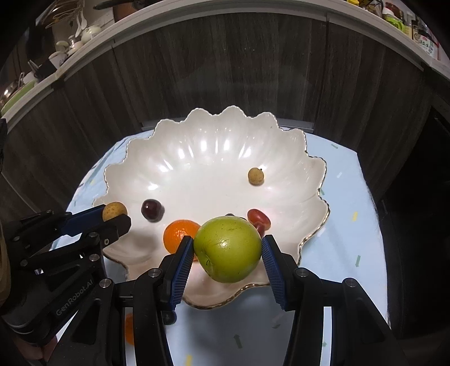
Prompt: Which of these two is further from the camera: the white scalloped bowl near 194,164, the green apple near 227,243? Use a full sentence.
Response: Of the pair the white scalloped bowl near 194,164 and the green apple near 227,243, the one farther out is the white scalloped bowl.

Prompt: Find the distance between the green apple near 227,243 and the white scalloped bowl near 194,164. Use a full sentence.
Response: The straight-line distance between the green apple near 227,243 and the white scalloped bowl near 194,164 is 20 centimetres.

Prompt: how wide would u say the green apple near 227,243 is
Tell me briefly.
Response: Measured across, the green apple near 227,243 comes to 4 centimetres.

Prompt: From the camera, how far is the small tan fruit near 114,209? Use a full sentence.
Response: The camera is separated from the small tan fruit near 114,209 by 13 centimetres.

